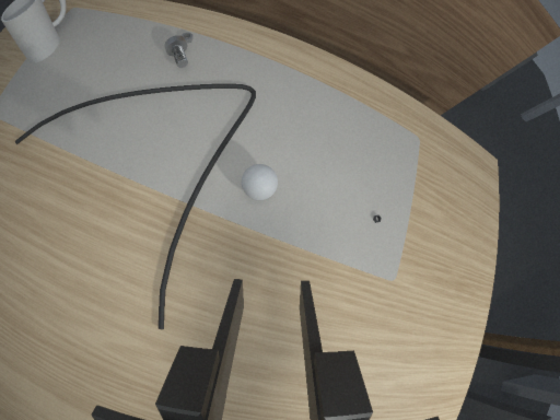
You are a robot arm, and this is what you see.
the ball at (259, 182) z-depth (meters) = 0.276
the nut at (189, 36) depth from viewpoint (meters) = 0.328
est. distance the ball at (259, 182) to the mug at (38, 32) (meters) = 0.402
